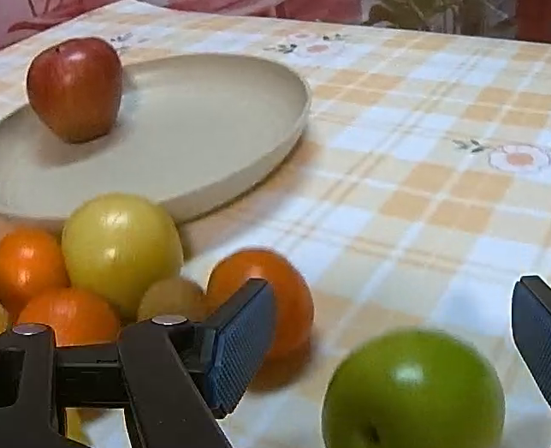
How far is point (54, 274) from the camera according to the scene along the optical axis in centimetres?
23.8

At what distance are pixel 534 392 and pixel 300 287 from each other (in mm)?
81

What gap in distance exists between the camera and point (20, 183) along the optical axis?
0.34 meters

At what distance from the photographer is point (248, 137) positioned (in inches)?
13.59

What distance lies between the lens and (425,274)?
23.9 cm

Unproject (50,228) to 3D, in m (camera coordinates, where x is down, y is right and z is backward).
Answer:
(0.004, -0.098, -0.266)

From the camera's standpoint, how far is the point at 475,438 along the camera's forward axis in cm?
13.9

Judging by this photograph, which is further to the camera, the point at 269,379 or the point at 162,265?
the point at 162,265

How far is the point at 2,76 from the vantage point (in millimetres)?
538

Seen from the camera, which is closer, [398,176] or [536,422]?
[536,422]

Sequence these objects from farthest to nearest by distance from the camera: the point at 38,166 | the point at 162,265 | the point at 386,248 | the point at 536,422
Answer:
the point at 38,166, the point at 386,248, the point at 162,265, the point at 536,422

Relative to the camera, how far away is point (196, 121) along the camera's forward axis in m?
0.38

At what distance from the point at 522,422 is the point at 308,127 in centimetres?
23.0

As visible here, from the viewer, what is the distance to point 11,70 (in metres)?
0.55

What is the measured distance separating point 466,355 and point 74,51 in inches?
11.47

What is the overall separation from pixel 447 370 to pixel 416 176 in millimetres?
171

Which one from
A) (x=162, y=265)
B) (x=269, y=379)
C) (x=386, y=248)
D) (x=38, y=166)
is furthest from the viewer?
(x=38, y=166)

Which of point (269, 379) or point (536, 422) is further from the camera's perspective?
point (269, 379)

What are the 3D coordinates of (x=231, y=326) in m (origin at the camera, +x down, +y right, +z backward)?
(0.018, -0.008, -0.112)

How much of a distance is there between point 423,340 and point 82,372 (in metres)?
0.09

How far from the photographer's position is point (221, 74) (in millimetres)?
403

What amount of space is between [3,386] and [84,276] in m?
0.14

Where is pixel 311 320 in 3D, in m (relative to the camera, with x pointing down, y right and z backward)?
(0.032, 0.011, -0.209)
